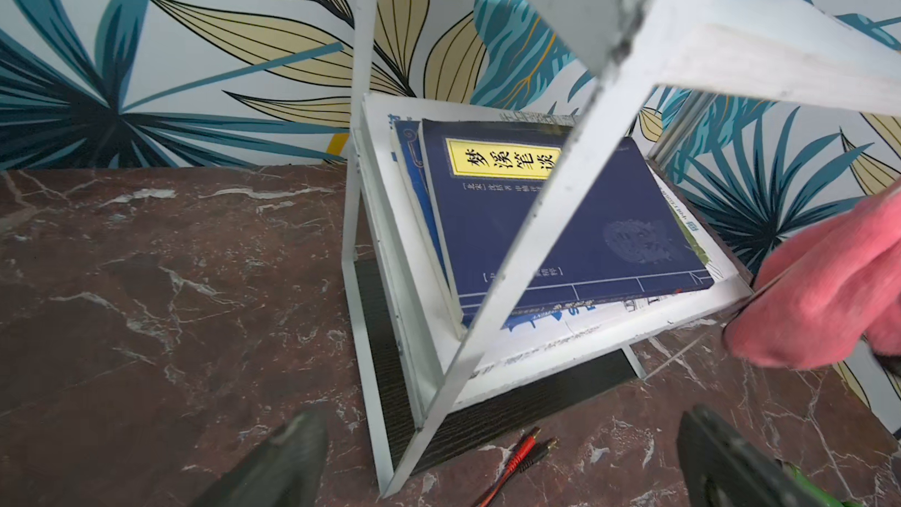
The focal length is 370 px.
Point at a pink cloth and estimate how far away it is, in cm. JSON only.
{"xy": [867, 282], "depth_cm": 24.2}
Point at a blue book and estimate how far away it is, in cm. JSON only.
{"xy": [621, 254], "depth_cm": 23.8}
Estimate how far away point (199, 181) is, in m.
0.405
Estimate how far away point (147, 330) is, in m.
0.303
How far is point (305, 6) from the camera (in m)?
0.374
